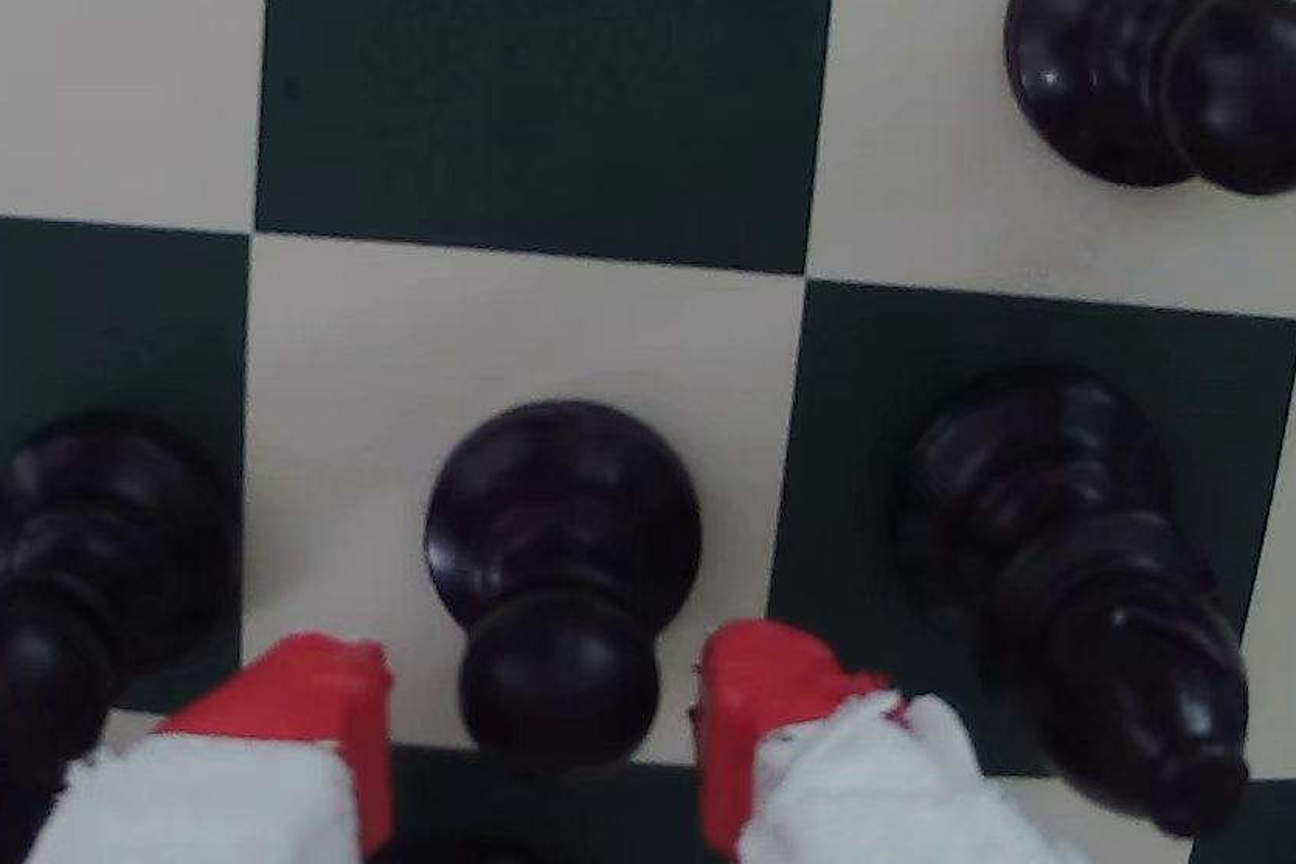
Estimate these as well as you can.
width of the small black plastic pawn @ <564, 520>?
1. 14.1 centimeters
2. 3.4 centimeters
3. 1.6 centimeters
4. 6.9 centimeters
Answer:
3
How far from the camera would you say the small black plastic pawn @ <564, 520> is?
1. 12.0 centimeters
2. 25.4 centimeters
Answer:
1
